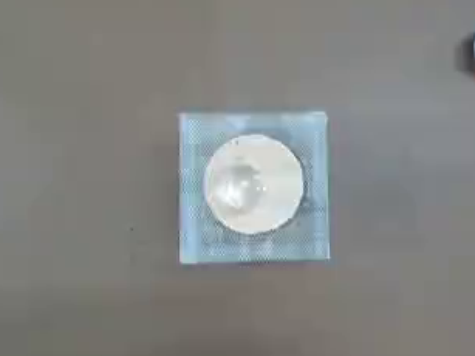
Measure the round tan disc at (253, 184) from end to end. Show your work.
Real size ≈ 8.2 cm
Opposite edges: (253, 135), (253, 232)
Apparent size = 232 - 135 = 97 px
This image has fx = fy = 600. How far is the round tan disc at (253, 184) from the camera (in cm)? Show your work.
Depth = focal length * real size / apparent size = 600 * 8.2 / 97 = 50.7 cm
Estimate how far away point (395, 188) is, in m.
0.628
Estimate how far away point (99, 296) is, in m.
0.626
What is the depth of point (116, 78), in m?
0.632
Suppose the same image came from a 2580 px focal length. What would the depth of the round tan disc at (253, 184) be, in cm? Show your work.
Depth = focal length * real size / apparent size = 2580 * 8.2 / 97 = 218.1 cm
